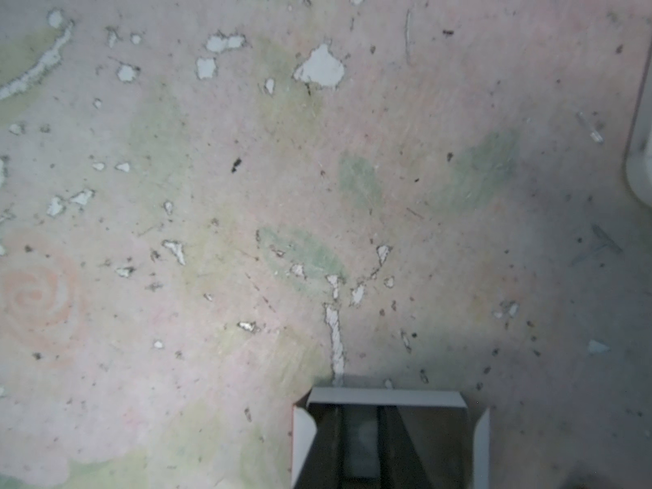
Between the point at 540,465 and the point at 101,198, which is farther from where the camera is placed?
the point at 101,198

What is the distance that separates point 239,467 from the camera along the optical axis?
10.3 centimetres

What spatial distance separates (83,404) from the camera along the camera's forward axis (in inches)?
4.54

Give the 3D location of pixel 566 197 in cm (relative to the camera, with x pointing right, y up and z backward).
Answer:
(8.0, 1.5, -8.3)

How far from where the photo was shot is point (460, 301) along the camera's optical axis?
0.292ft

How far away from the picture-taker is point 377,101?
0.10 metres

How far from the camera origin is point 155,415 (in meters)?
0.11

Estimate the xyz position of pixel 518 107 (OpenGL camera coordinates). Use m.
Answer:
(0.064, 0.043, -0.086)

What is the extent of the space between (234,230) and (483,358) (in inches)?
3.80

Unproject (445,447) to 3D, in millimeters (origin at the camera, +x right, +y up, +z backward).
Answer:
(38, -61, -82)

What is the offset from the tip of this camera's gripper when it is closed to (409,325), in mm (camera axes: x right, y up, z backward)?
(19, 28, 0)

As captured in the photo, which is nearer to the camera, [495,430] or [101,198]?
[495,430]

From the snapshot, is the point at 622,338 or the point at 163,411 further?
the point at 163,411

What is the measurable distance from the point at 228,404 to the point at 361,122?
4.18 inches

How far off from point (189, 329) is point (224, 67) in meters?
0.09

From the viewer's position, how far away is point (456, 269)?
0.293ft

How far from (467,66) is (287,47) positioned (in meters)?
0.06

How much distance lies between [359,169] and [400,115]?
0.02 m

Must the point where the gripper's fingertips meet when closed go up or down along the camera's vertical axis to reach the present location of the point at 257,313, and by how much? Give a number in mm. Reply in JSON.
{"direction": "up", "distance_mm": 30}

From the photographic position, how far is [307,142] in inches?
3.92

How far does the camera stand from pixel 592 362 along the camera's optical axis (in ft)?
0.27

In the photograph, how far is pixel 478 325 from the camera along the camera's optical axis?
0.288 ft

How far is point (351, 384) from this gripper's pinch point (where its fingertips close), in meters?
0.009

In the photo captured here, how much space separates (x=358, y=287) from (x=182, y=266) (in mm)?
65

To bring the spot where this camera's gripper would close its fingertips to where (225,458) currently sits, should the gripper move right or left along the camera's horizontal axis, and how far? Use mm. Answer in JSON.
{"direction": "left", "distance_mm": 47}
